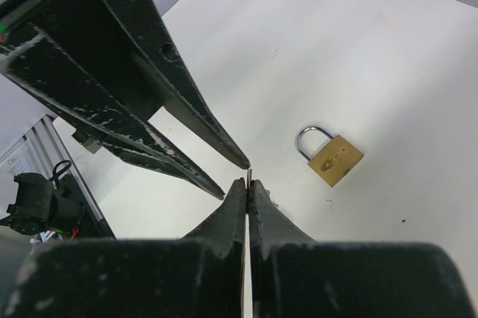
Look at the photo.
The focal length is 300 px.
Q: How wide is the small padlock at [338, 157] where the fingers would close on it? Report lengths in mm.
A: ~65 mm.
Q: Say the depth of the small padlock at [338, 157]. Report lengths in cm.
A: ~45.1 cm.
